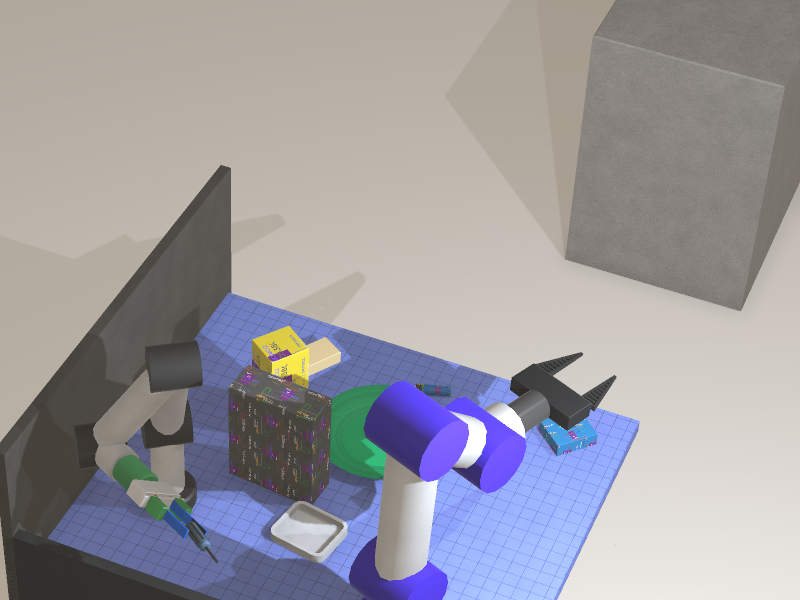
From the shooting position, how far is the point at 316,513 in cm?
380.2

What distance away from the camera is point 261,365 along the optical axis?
12.673 ft

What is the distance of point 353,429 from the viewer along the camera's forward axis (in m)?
3.967

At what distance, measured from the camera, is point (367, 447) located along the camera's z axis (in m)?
3.934

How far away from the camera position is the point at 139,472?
352.6 cm

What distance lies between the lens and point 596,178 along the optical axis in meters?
5.327

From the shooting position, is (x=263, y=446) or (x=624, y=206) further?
(x=624, y=206)

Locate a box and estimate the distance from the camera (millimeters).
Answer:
(567, 439), 3940 millimeters

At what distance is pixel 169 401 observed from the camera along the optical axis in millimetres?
3531

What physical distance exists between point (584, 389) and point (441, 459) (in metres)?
1.897

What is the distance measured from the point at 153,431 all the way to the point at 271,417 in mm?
204

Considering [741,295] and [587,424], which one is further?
[741,295]

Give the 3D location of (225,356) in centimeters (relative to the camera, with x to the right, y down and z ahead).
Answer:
(-32.3, 10.5, 410.2)

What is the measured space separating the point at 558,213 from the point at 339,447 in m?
1.873

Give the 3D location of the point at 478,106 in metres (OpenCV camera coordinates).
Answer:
(0.212, -0.523, 5.994)

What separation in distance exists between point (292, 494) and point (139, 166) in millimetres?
2080

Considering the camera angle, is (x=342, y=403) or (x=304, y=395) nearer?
(x=304, y=395)

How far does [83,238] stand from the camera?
18.050 feet

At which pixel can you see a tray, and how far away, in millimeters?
(309, 531), 3777 millimeters
